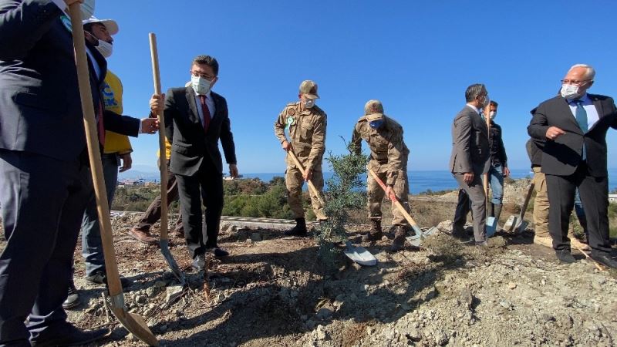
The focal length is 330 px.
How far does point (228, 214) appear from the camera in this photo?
32.2ft

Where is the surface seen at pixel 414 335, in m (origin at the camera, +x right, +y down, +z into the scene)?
(0.83, 1.27, 2.55)

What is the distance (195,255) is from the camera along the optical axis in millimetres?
3301

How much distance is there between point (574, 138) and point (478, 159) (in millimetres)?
1025

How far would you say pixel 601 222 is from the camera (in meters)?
3.67

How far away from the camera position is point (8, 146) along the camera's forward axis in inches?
66.2

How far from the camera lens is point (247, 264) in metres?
3.54

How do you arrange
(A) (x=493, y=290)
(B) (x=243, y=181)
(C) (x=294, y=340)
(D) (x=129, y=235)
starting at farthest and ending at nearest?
1. (B) (x=243, y=181)
2. (D) (x=129, y=235)
3. (A) (x=493, y=290)
4. (C) (x=294, y=340)

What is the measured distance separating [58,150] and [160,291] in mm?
1597

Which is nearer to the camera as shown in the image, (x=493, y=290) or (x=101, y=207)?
(x=101, y=207)

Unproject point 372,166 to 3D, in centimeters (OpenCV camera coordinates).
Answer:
(97, -11, 489)

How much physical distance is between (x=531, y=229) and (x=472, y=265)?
330cm

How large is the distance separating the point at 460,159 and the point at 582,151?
4.06 feet

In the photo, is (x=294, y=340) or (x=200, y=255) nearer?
(x=294, y=340)

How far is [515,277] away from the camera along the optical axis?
3.23 m

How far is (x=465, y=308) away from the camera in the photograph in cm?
272

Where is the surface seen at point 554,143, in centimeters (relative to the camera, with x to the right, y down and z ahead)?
(282, -35, 373)

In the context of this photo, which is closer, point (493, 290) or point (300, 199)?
point (493, 290)

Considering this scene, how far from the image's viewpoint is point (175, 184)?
4.28 meters

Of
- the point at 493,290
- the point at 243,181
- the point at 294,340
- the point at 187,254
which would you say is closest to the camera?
the point at 294,340

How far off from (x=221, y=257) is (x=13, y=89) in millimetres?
2496

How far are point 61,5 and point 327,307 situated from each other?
9.58ft

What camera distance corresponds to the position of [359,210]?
12.8 feet
